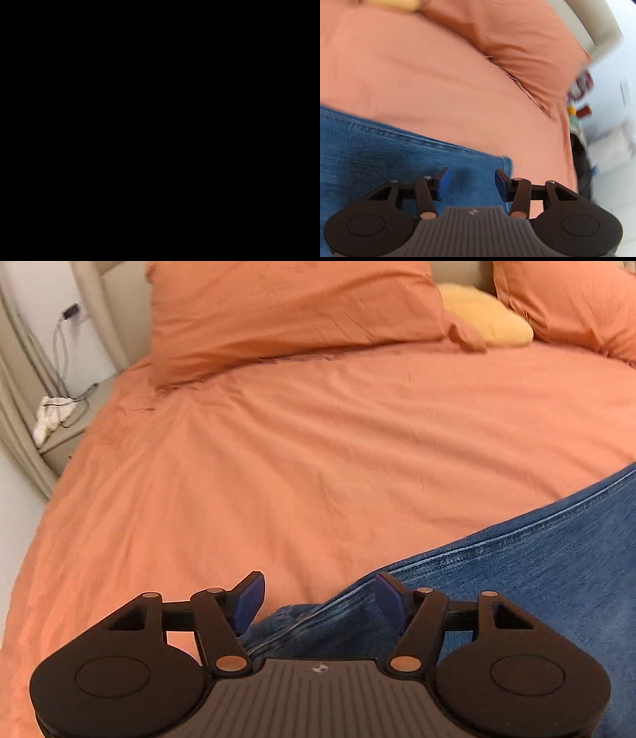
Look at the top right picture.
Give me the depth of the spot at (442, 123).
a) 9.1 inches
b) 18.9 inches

a

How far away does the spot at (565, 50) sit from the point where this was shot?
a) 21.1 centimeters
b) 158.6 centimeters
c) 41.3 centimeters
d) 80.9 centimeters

c

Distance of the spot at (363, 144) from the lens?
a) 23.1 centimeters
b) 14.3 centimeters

b

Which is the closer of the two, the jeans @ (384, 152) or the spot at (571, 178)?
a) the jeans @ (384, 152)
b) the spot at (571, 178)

a

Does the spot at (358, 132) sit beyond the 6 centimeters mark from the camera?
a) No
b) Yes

b

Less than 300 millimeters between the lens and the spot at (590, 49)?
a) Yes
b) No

b

